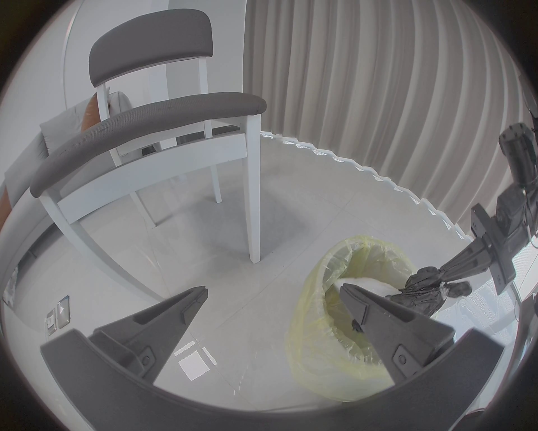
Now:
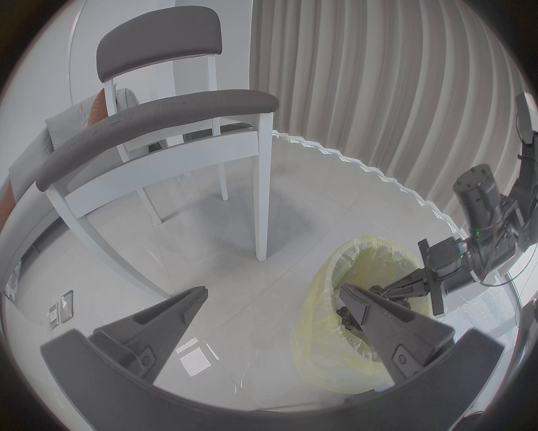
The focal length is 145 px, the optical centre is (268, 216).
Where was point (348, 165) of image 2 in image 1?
[342, 165]
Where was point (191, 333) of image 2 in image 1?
[188, 336]
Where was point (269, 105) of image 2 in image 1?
[255, 107]
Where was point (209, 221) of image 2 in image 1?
[202, 224]
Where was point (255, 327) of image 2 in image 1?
[250, 330]
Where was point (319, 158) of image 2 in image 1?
[312, 159]
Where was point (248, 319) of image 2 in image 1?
[243, 321]
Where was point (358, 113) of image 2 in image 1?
[351, 113]
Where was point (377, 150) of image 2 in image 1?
[370, 150]
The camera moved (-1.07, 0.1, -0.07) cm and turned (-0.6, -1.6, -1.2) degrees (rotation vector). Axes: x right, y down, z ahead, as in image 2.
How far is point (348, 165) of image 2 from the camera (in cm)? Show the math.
In image 1: (342, 165)
Lens distortion: too large to triangulate
Estimated depth ≈ 113.1 cm
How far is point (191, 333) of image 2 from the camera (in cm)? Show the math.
In image 1: (188, 336)
Lens distortion: too large to triangulate
Estimated depth ≈ 30.8 cm
